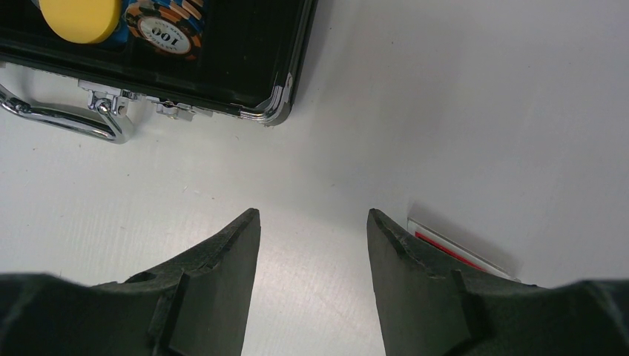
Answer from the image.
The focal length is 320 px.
Robot self-check: advance 4 inches in gripper direction; still short of the metal handle located at x=112, y=130? Answer yes or no. Answer: no
What about the yellow button located at x=81, y=20, within 4 inches of the jaw tips? Answer yes or no. Answer: no
sideways offset the metal handle located at x=112, y=130 vs gripper Answer: About 4.8 inches to the left.
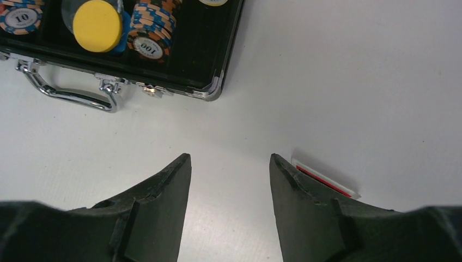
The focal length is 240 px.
Robot self-check: advance 2.5 inches in gripper direction; still short of the yellow button located at x=97, y=24? Answer yes or no. Answer: yes
What about the metal handle located at x=26, y=66, within 7.1 inches of the jaw tips? Answer yes or no. Answer: no
sideways offset the yellow button located at x=97, y=24 vs gripper Answer: About 5.1 inches to the left.
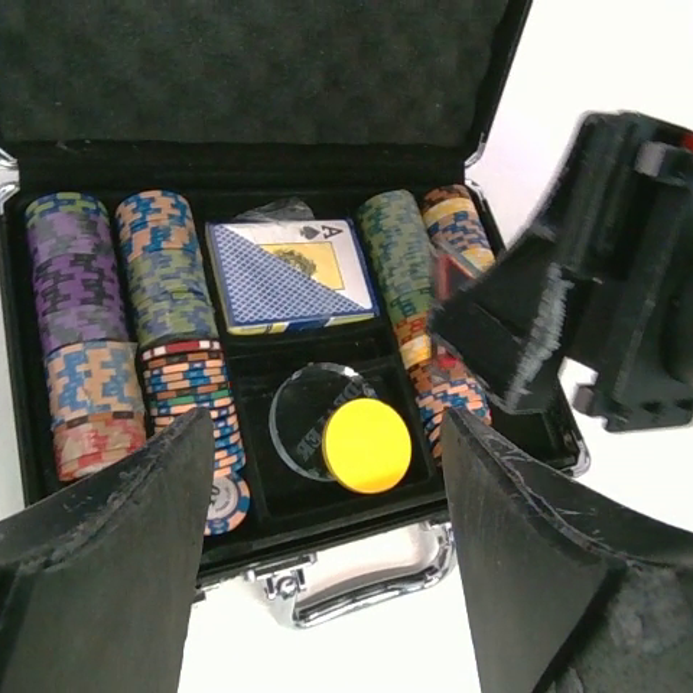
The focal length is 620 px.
Robot self-check: advance 1 inch in gripper direction; still short of the yellow button located at x=367, y=439? Answer yes or no. Answer: yes
What about the metal handle located at x=302, y=614, within 5 inches of the jaw tips? Answer yes or no. Answer: no
sideways offset the yellow button located at x=367, y=439 vs gripper Answer: About 0.8 inches to the right.
